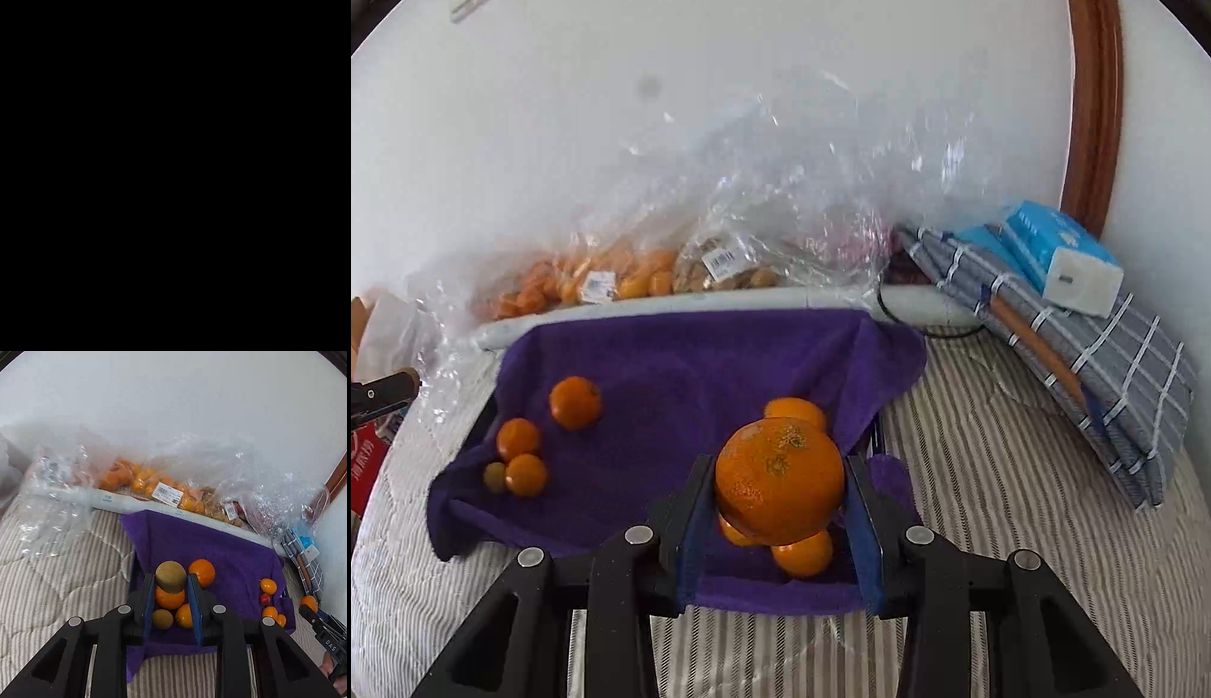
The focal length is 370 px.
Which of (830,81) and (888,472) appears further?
(830,81)

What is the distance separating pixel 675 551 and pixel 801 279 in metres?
0.271

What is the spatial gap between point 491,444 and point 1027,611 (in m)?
0.349

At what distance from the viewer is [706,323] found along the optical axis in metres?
0.298

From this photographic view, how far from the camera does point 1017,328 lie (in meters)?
0.233

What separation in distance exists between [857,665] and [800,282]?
28.7 cm

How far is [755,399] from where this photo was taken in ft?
0.844

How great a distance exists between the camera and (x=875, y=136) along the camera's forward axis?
27.4 centimetres

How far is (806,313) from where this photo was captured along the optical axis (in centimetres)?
28.3

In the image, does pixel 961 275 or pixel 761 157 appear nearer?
pixel 961 275

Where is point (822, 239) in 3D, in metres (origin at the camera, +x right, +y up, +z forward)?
(0.036, 0.097, 0.313)

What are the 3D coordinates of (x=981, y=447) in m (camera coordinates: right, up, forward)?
(0.138, -0.065, 0.219)

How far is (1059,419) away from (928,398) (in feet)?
0.373

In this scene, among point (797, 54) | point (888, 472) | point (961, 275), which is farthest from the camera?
point (797, 54)

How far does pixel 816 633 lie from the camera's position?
0.487ft

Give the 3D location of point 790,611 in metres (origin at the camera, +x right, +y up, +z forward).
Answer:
(0.005, -0.127, 0.146)

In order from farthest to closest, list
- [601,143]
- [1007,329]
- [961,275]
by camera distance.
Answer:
[601,143] > [961,275] > [1007,329]

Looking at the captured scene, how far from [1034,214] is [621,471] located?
44.3cm

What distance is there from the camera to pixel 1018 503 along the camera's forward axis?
184mm

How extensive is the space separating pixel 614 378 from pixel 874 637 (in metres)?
0.275

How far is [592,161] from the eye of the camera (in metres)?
0.377

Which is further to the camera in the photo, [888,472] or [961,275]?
[961,275]

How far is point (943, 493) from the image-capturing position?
19.9 centimetres
